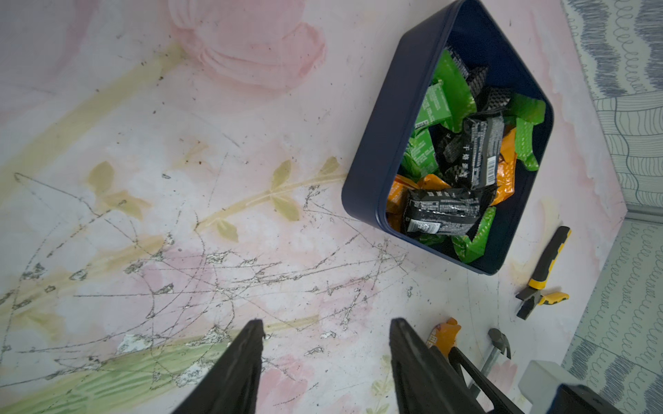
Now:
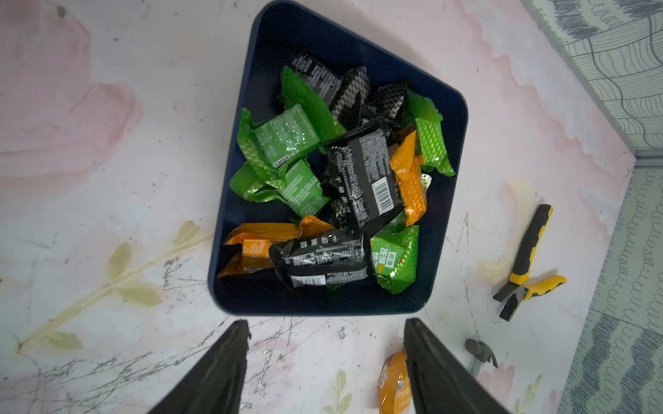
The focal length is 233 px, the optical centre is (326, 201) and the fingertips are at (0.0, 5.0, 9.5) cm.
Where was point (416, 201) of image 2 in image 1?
[507, 184]
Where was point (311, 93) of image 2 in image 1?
[456, 75]
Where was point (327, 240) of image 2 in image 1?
[448, 195]
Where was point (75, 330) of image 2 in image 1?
[237, 224]
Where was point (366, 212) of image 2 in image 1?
[478, 179]
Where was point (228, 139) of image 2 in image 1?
[375, 97]
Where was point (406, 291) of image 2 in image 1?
[474, 262]
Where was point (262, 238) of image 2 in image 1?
[400, 181]
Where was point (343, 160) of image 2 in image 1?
[478, 132]
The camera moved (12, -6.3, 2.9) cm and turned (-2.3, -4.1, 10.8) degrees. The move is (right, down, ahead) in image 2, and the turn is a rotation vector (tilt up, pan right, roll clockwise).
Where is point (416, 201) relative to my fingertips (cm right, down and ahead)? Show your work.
In image 1: (507, 184)
Lens distortion: small
With the camera's turn undone = (507, 184) rotated by (2.3, 4.1, -10.8) degrees = (529, 136)
Shift in x = 529 - 416 = 113 px
Pixels from centre = 529 - 326 = 203 px
Depth = (focal length × move right - pixels from centre × move ahead) / shift = (233 × 12 - 203 × 2.9) / 113 = (2796 - 588.7) / 113 = 2207.3 / 113 = 19.5 cm
Right of the camera = (x - centre x) × depth / focal length = (416 - 326) × 19.5 / 233 = 7.5 cm
Down from the camera = (y - centre y) × depth / focal length = (201 - 201) × 19.5 / 233 = 0.0 cm
From the fingertips = (right, down, depth) - fingertips = (7.5, 0.0, 19.5) - (0.0, 5.0, 9.5) = (7.5, -5.0, 10.0) cm
Between the fingers? no
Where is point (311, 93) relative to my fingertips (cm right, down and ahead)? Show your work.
In image 1: (456, 75)
Lens distortion: small
With the camera's turn undone = (456, 75) rotated by (2.3, 4.1, -10.8) degrees = (453, 32)
Shift in x = 453 - 311 = 142 px
Pixels from centre = 453 - 326 = 127 px
Depth = (focal length × move right - pixels from centre × move ahead) / shift = (233 × 12 - 127 × 2.9) / 142 = (2796 - 368.3) / 142 = 2427.7 / 142 = 17.1 cm
Right of the camera ≈ -1.1 cm
Down from the camera ≈ -7.5 cm
From the fingertips = (right, down, depth) - fingertips = (-1.1, -7.5, 17.1) - (0.0, 5.0, 9.5) = (-1.1, -12.5, 7.6) cm
Between the fingers? no
